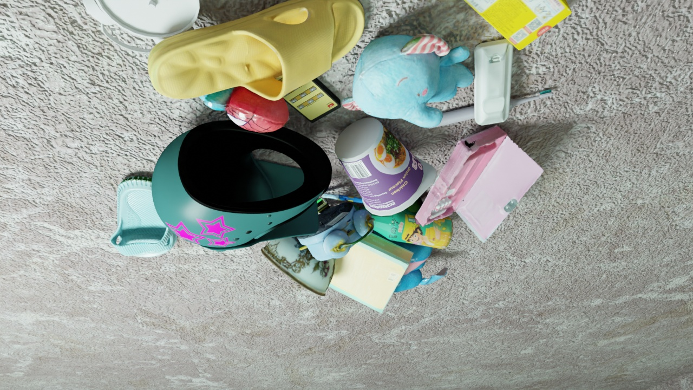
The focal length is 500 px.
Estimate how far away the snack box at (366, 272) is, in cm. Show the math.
Opposite edges: (383, 238), (353, 299)
Real size ≈ 14.3 cm
Size in pixels = sqrt((383 - 353)^2 + (299 - 238)^2) = 68 px
Distance = focal length * real size / size in pixels = 500 * 14.3 / 68 = 105.1 cm
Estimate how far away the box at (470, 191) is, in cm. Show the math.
Opposite edges: (499, 127), (422, 225)
Real size ≈ 21.5 cm
Size in pixels = sqrt((499 - 422)^2 + (225 - 127)^2) = 125 px
Distance = focal length * real size / size in pixels = 500 * 21.5 / 125 = 86.0 cm
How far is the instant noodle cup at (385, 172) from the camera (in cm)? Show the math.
Opposite edges: (339, 134), (415, 201)
Real size ≈ 15.9 cm
Size in pixels = sqrt((415 - 339)^2 + (201 - 134)^2) = 101 px
Distance = focal length * real size / size in pixels = 500 * 15.9 / 101 = 78.7 cm
